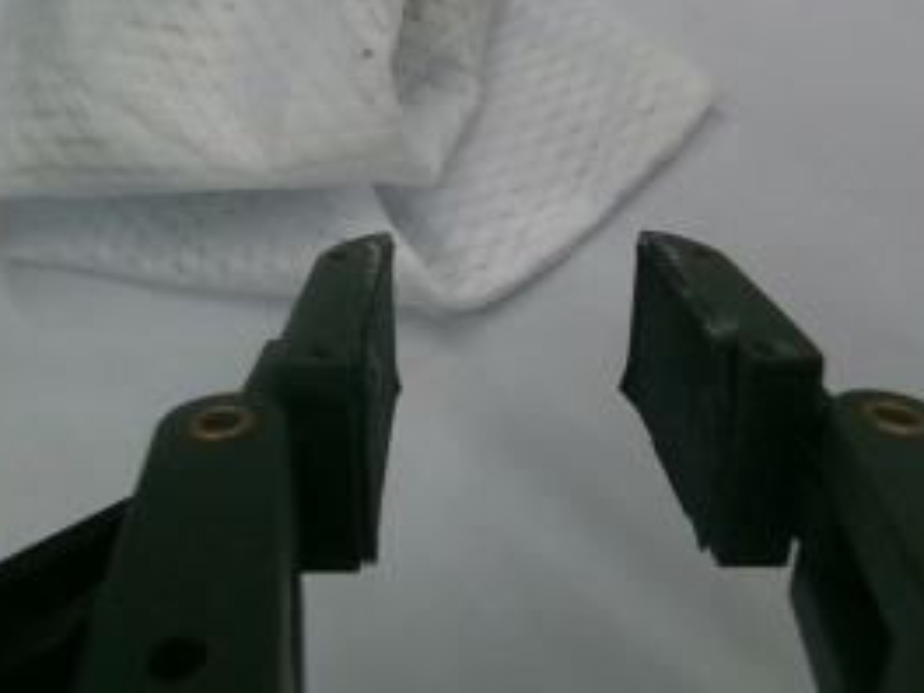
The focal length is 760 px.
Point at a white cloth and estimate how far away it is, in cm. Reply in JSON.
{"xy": [299, 71], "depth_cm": 14.6}
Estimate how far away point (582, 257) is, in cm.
16.7
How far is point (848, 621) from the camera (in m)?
0.06
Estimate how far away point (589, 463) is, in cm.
14.5
